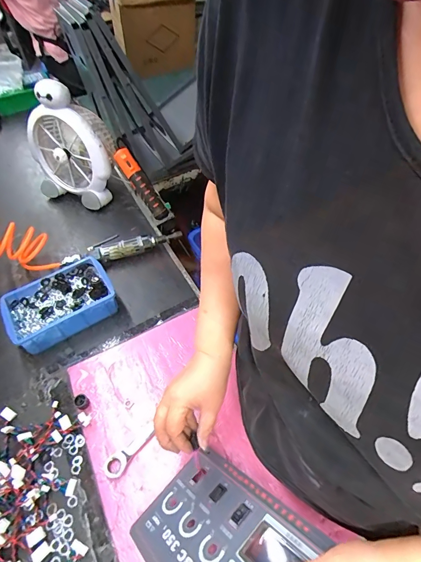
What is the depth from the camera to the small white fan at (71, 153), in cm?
86.8
